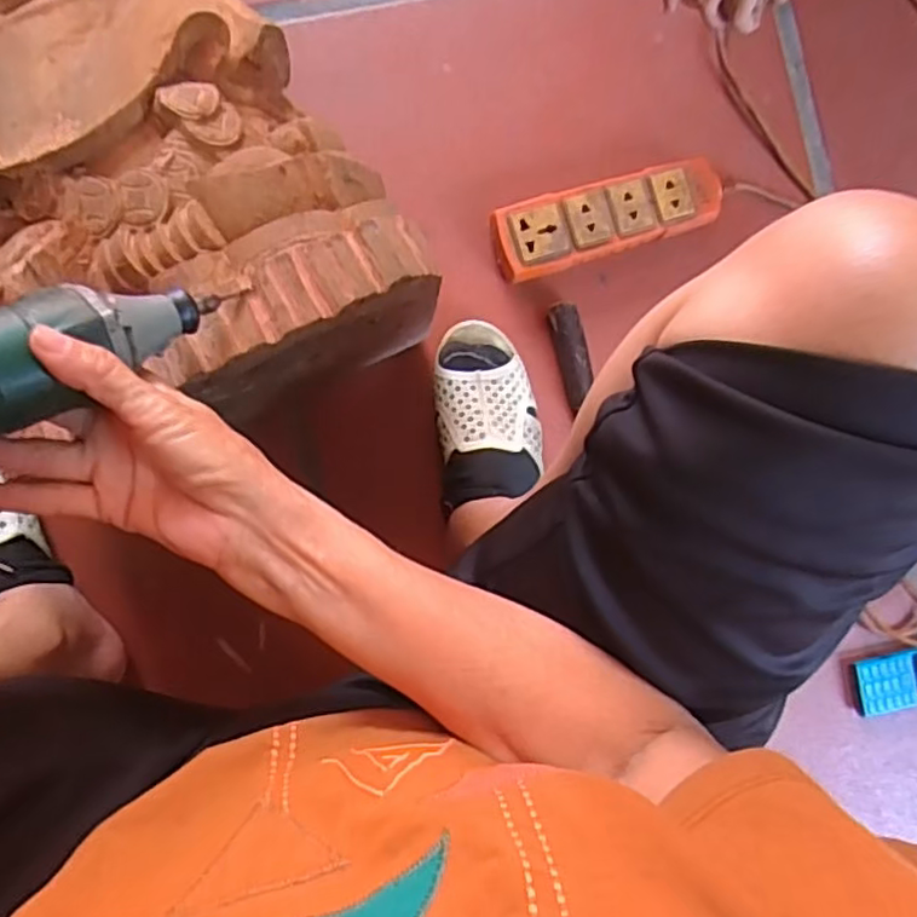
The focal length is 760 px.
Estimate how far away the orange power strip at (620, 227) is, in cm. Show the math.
Endpoints: (497, 250), (722, 183)
True span ~ 20.4 cm
Apparent span = sqrt((722 - 497)**2 + (250 - 183)**2) = 235 px
Distance = focal length * true span / apparent span = 760 * 20.4 / 235 = 66.0 cm
